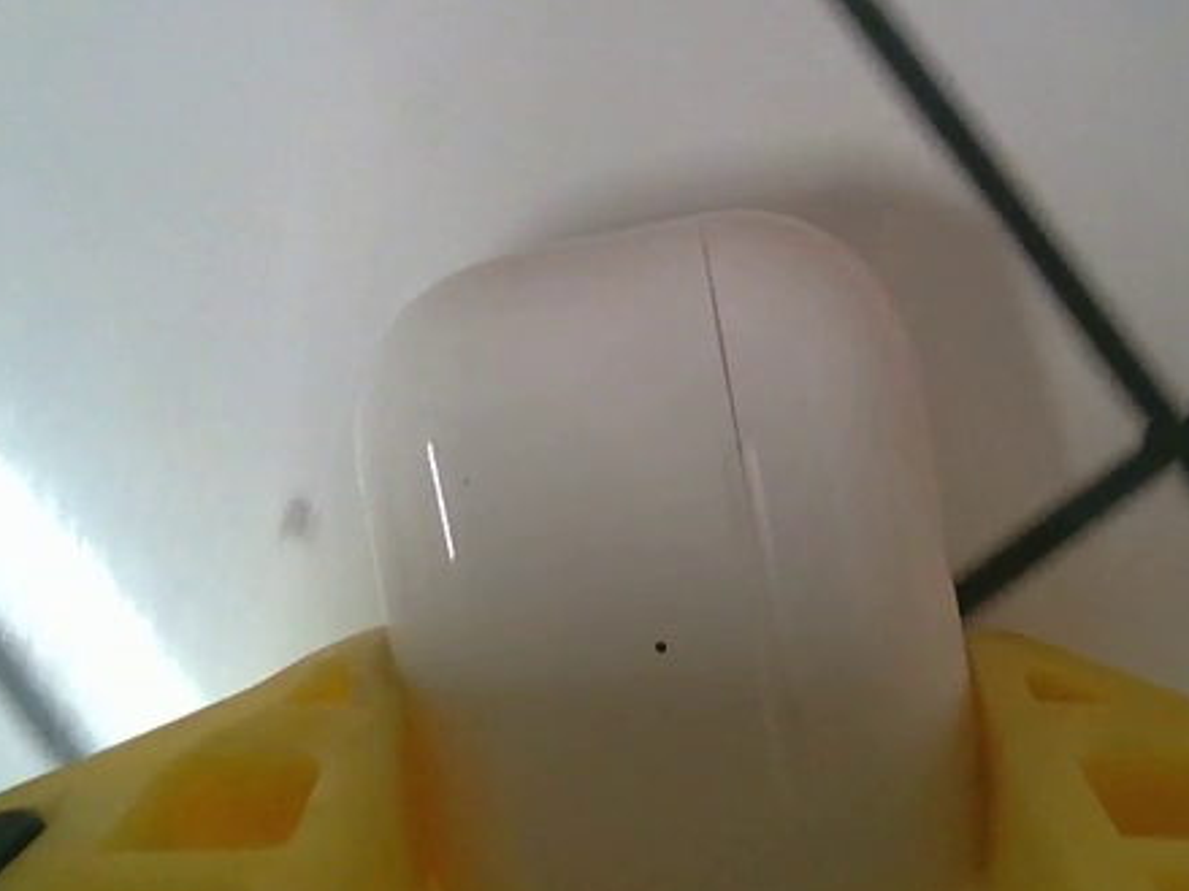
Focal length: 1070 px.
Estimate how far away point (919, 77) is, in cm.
9.6
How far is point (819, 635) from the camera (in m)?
0.074
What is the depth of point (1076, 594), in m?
0.097
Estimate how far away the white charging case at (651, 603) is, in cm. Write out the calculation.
Real size ~ 4.0 cm
Edges: (395, 646), (942, 555)
Apparent size = sqrt((942 - 395)**2 + (646 - 555)**2) = 555 px
Depth = focal length * real size / apparent size = 1070 * 4.0 / 555 = 7.7 cm
